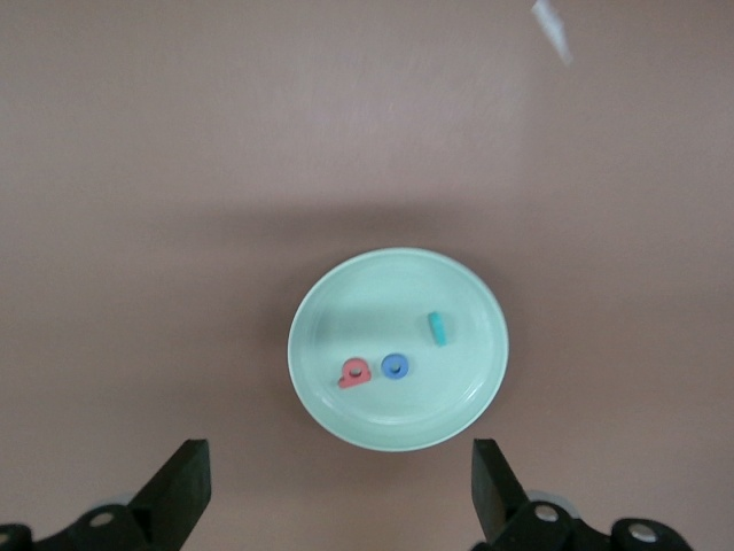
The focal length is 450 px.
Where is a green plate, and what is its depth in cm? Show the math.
Pixel: (368, 309)
Edge pixels: (288, 349), (507, 349)
Size in the image = 507 - 288 = 219 px
Physical size: about 19.7 cm
Distance = focal length * physical size / size in the image = 450 * 19.7 / 219 = 40.5 cm
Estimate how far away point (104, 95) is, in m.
0.36
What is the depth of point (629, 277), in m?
0.41
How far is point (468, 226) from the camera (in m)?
0.40
